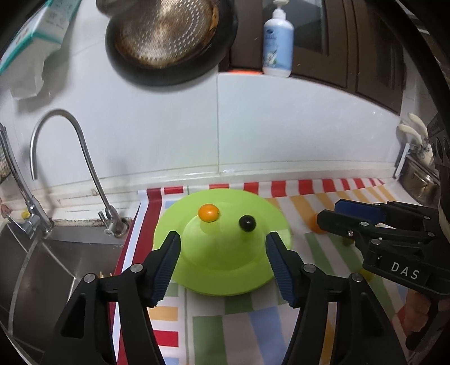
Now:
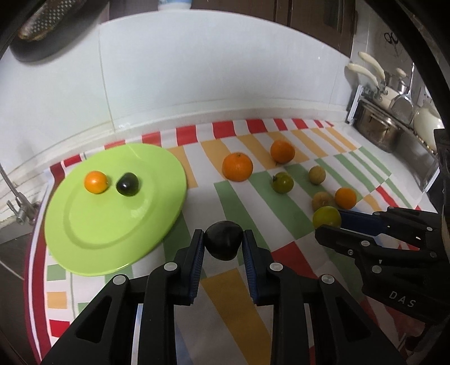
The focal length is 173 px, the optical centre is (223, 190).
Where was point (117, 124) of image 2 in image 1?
[222, 169]
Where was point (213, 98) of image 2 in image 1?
[300, 160]
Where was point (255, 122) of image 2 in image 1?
[328, 182]
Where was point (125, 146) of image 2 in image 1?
[228, 189]
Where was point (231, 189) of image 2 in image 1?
[315, 240]
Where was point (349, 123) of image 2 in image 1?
[396, 178]
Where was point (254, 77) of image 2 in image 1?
[332, 143]
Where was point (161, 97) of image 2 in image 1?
[263, 153]
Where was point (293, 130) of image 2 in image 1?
[354, 189]
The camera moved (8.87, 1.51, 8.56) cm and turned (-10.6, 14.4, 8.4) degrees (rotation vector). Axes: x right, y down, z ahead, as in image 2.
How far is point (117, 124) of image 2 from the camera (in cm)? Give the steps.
In image 1: (222, 169)
Lens distortion: too large to triangulate
Depth ≈ 25.2 cm
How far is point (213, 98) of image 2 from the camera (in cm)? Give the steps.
In image 1: (300, 160)
Lens distortion: too large to triangulate
Depth ≈ 30.1 cm
